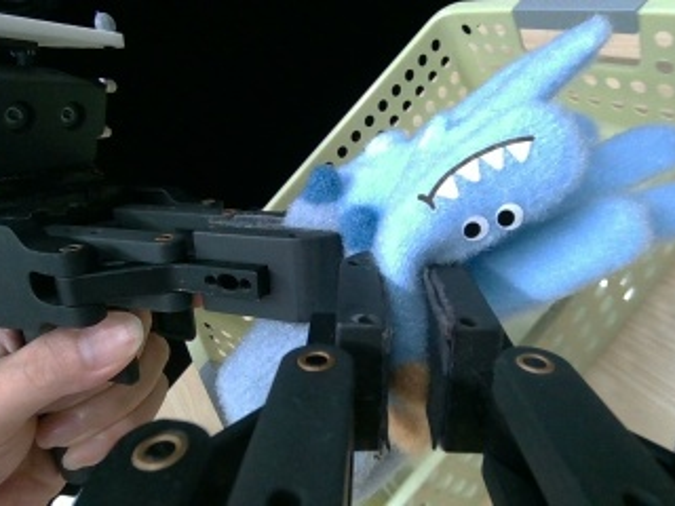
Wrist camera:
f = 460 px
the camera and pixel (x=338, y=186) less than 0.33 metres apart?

yes

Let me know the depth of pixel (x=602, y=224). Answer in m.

0.084 metres

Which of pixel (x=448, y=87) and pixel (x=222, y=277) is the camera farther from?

pixel (x=448, y=87)

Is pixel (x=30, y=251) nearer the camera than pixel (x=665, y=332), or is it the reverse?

pixel (x=30, y=251)

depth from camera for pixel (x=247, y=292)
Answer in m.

0.117 metres

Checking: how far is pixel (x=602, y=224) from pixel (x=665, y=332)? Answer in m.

0.174 metres

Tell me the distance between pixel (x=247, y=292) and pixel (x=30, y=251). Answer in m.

0.057 metres

